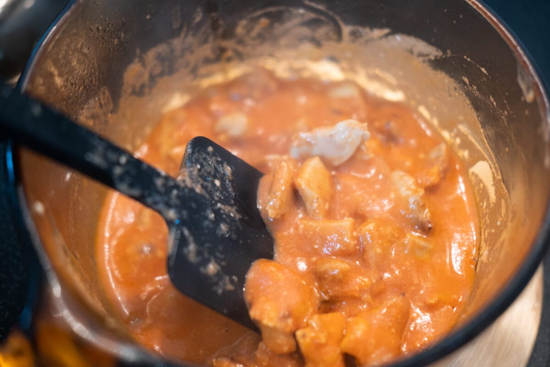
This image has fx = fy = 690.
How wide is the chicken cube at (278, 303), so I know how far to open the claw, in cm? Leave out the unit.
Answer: 2.8
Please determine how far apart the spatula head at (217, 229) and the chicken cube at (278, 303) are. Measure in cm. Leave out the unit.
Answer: 4.0
